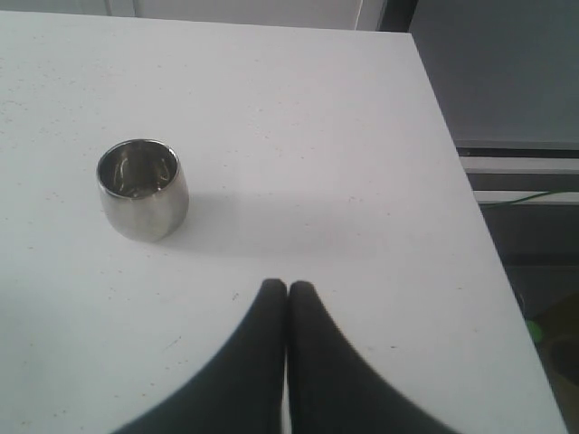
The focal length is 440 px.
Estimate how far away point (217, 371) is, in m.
0.077
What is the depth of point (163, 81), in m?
0.565
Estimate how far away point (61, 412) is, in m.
0.330
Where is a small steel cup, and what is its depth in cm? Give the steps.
Pixel: (139, 174)
Edge pixels: (129, 140), (157, 239)
Apparent size = √((157 − 129)² + (239 − 140)²) = 103 px
Physical size ≈ 9.1 cm
Distance from the camera = focal length × physical size / apparent size = 440 × 9.1 / 103 = 38.9 cm
